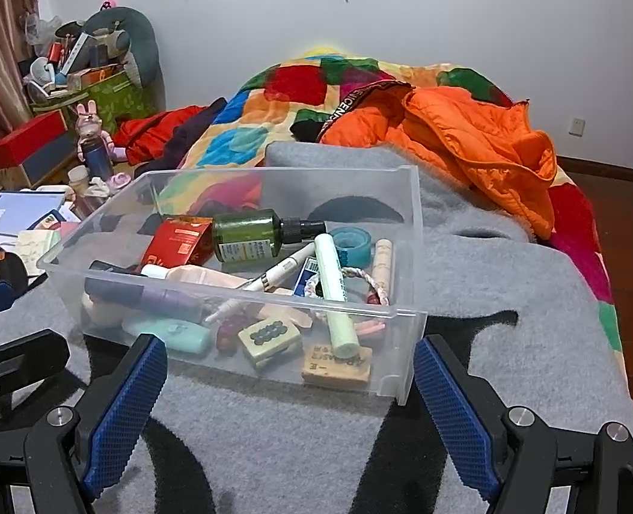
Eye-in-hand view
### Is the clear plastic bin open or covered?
Open, with no lid on.

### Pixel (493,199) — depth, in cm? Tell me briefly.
About 42.8 centimeters from the camera.

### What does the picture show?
A clear plastic bin of small toiletry-like items sits on a grey blanket between two blue-padded gripper fingers, with an orange jacket and a colourful patchwork cover behind it.

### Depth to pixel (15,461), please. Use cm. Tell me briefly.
The camera is 5.1 centimeters from pixel (15,461).

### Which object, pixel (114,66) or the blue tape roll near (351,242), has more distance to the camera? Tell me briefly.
Pixel (114,66) is deeper.

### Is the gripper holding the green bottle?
No, it's in the bin.

